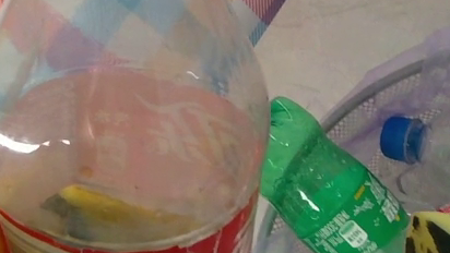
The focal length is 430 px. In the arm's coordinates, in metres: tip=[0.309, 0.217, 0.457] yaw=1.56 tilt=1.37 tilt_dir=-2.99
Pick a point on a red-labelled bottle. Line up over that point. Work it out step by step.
Red-labelled bottle: pixel (117, 122)
Spot straight below the gripper: (202, 236)
Error right in the picture ~ 0.012 m (as if seen from straight overhead; perspective puts the point's pixel left of the landing spot)
Error up in the picture ~ 0.001 m
Picture right, in the arm's axes = (cos(yaw), sin(yaw)) = (cos(1.56), sin(1.56)) = (0.011, 1.000)
Picture up, in the arm's axes = (-sin(yaw), cos(yaw)) = (-1.000, 0.011)
Move = error right * picture right + error up * picture up = 0.012 * (0.011, 1.000) + 0.001 * (-1.000, 0.011) = (-0.001, 0.012) m
Target = tip + move = (0.309, 0.217) + (-0.001, 0.012) = (0.308, 0.229) m
Length of the move = sqrt((-0.001)**2 + 0.012**2) = 0.012 m
Lined up before moving (within 0.02 m)? 0.012 < 0.02, so yes
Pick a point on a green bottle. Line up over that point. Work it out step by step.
Green bottle: pixel (338, 208)
Spot straight below the gripper: (202, 236)
Error right in the picture ~ -0.025 m (as if seen from straight overhead; perspective puts the point's pixel right of the landing spot)
Error up in the picture ~ 0.089 m
Picture right, in the arm's axes = (cos(yaw), sin(yaw)) = (cos(1.56), sin(1.56)) = (0.011, 1.000)
Picture up, in the arm's axes = (-sin(yaw), cos(yaw)) = (-1.000, 0.011)
Move = error right * picture right + error up * picture up = -0.025 * (0.011, 1.000) + 0.089 * (-1.000, 0.011) = (-0.089, -0.024) m
Target = tip + move = (0.309, 0.217) + (-0.089, -0.024) = (0.220, 0.193) m
Length of the move = sqrt((-0.089)**2 + (-0.024)**2) = 0.092 m
Lined up before moving (within 0.02 m)? 0.092 >= 0.02, so no
